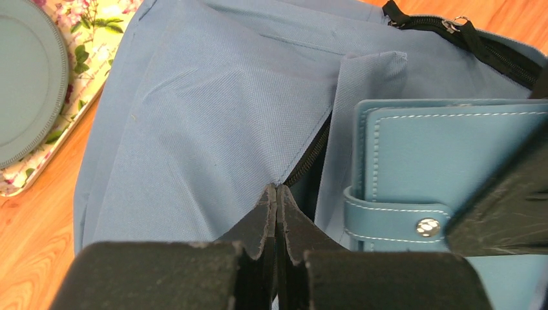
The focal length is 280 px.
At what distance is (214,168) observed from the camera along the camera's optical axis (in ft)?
0.654

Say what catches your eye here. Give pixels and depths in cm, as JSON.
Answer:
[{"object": "cloth", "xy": [214, 129], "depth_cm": 20.1}, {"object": "wallet", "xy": [439, 155], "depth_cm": 11.5}]

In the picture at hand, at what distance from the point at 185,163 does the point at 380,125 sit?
5.77 inches

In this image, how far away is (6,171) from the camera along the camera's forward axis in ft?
1.113

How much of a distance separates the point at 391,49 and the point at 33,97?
399mm

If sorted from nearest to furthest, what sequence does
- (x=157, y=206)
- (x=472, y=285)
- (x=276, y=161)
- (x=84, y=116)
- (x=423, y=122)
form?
(x=472, y=285) < (x=423, y=122) < (x=276, y=161) < (x=157, y=206) < (x=84, y=116)

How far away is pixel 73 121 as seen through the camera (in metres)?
0.328

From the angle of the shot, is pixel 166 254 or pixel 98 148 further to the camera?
pixel 98 148

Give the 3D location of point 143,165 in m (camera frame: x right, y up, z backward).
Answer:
(-0.107, -0.006, -0.221)

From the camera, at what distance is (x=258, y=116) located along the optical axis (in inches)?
7.36

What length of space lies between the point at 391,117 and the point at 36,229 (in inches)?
16.41

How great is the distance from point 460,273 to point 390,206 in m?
0.096

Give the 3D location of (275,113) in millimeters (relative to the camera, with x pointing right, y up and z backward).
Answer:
(-2, 29, -184)

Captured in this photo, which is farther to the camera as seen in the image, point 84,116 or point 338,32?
point 84,116

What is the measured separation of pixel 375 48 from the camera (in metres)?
0.222

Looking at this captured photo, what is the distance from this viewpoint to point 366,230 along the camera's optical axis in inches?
5.17

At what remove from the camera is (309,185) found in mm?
196

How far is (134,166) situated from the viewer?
0.224 metres
